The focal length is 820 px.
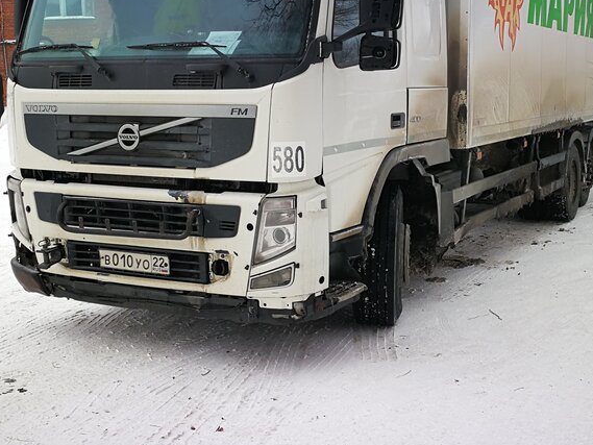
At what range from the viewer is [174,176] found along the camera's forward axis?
4745mm

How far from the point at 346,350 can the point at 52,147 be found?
2261 mm

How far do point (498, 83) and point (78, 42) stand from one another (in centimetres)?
354

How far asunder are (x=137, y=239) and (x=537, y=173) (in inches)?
214

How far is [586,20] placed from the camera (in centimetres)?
948

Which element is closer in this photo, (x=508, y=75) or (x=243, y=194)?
(x=243, y=194)

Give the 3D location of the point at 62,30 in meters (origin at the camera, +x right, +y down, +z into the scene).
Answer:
(-1.45, -1.19, 5.12)

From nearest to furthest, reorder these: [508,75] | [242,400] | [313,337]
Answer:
[242,400], [313,337], [508,75]

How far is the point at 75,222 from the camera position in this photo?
5.13 metres

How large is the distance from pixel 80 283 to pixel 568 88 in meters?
6.08

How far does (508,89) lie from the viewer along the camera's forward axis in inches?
279

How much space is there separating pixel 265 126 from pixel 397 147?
4.42 ft

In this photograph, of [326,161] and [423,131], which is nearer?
[326,161]

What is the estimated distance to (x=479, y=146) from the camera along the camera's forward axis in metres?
6.84

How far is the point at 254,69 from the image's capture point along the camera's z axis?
4516 millimetres

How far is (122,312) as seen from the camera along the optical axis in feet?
20.6

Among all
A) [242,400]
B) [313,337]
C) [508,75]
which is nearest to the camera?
[242,400]

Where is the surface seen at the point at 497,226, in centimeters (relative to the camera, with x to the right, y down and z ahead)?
(245, 5, 997)

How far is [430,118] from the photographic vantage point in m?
5.97

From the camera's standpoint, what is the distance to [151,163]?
479cm

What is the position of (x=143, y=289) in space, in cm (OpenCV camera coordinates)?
(-92, 40, 500)

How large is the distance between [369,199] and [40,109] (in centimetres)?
213
